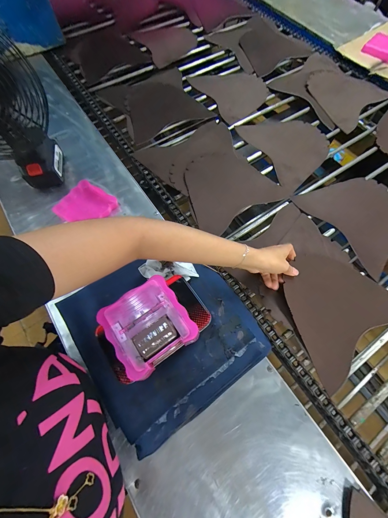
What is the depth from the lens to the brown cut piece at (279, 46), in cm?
83.6
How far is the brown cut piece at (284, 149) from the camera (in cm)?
64.5
